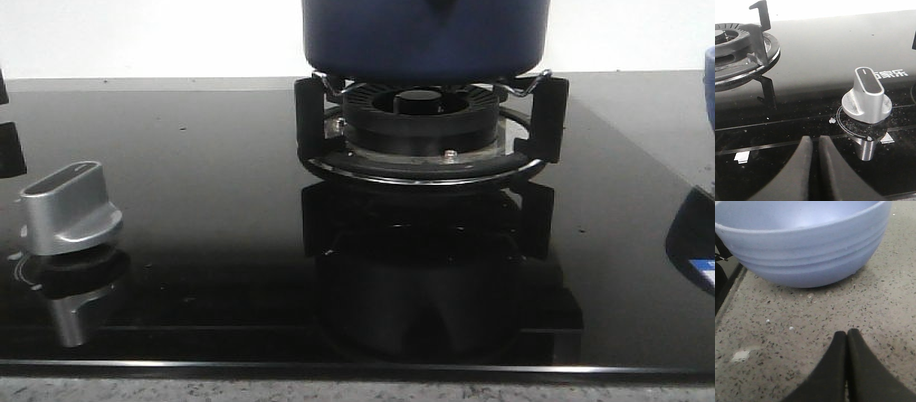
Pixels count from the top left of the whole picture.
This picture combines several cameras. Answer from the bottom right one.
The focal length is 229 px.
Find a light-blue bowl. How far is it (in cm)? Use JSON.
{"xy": [806, 229], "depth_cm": 13.2}
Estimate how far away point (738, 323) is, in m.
0.183
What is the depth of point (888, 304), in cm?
18.5
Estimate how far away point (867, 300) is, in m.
0.191
